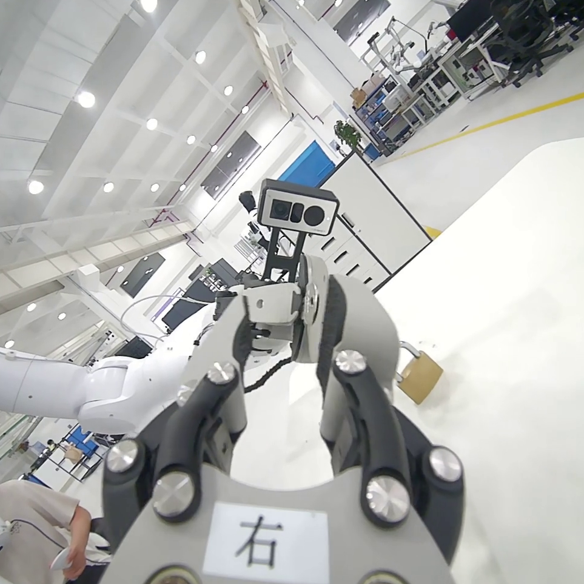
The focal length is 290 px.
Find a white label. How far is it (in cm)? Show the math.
Pixel: (253, 543)
Edge pixels: (209, 538), (328, 550)
Size in pixels = √((328 - 209)² + (550 - 538)²) = 120 px
Real size ≈ 2.2 cm
Depth = focal length · real size / size in pixels = 290 · 2.2 / 120 = 5.3 cm
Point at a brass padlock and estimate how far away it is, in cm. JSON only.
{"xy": [420, 376], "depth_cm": 28.7}
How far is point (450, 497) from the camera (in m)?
0.061
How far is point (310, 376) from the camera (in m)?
0.529
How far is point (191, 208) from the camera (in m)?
5.701
